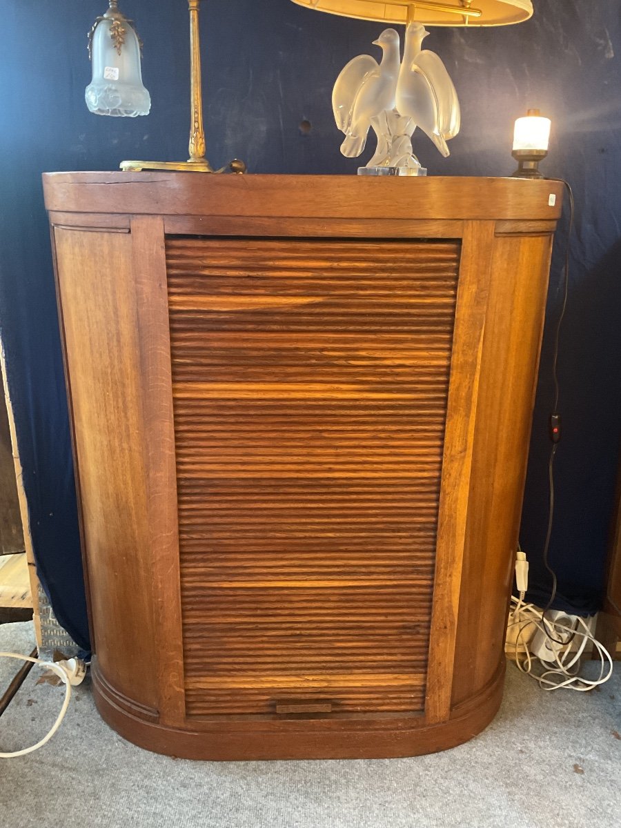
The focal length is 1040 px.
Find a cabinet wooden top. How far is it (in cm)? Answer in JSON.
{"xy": [299, 197], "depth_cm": 161.1}
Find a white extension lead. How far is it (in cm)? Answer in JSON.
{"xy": [558, 642], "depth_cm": 215.8}
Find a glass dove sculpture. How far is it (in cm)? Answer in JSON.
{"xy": [395, 99], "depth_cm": 174.4}
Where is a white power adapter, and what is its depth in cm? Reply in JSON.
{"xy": [553, 635], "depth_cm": 216.7}
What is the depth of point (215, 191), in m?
1.606
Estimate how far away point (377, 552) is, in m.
1.796
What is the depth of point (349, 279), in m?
1.654
